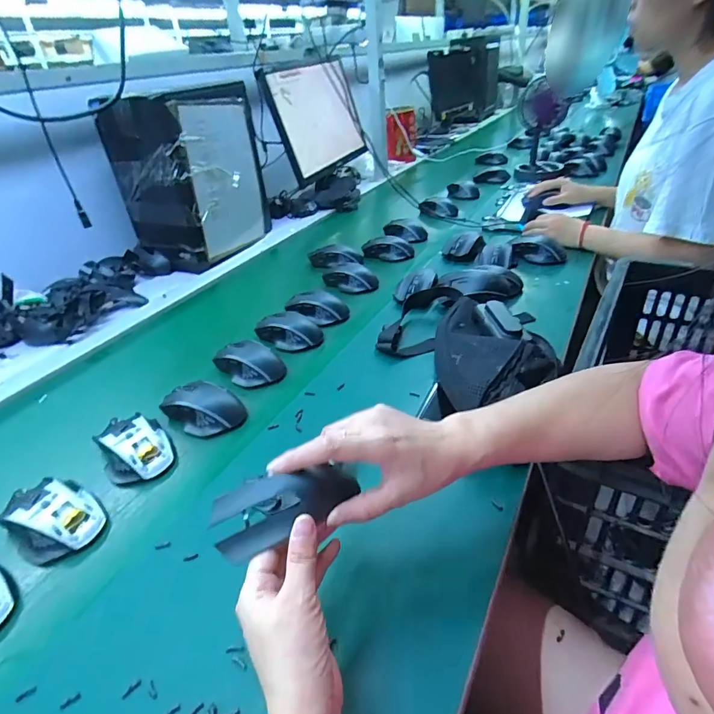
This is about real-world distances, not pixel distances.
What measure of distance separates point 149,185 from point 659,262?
90.6cm

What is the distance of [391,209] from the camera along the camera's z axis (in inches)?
50.10

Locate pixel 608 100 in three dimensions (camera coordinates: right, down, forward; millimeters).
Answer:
(1275, -1296, 2246)

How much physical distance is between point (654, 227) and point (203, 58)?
1.141 m

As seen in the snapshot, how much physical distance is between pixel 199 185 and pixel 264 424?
628 millimetres

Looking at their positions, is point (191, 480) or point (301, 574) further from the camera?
point (191, 480)

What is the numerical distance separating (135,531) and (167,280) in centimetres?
64.2

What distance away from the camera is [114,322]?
819mm

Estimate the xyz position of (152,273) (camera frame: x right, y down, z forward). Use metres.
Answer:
(-0.458, -0.187, 0.994)

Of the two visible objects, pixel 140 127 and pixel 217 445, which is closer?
pixel 217 445

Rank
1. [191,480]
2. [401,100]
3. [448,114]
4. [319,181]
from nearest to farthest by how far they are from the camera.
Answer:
[191,480] → [319,181] → [401,100] → [448,114]

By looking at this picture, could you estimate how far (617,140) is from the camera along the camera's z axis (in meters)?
1.485

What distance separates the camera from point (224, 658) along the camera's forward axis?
337 mm

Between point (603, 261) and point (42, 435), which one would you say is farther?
point (603, 261)

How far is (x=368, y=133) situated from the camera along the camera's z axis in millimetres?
1354

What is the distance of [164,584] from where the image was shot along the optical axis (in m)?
0.387

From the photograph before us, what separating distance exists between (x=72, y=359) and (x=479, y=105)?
2.146 m

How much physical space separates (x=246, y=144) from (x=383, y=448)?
3.054 feet

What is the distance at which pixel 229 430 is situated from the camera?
0.551 m

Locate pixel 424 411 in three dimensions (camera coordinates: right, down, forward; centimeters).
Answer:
(8.6, 6.9, 56.5)

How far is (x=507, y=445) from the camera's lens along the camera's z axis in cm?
35.0

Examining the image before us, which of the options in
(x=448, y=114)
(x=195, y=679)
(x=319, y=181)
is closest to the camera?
(x=195, y=679)

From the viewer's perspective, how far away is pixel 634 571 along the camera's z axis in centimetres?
45.4
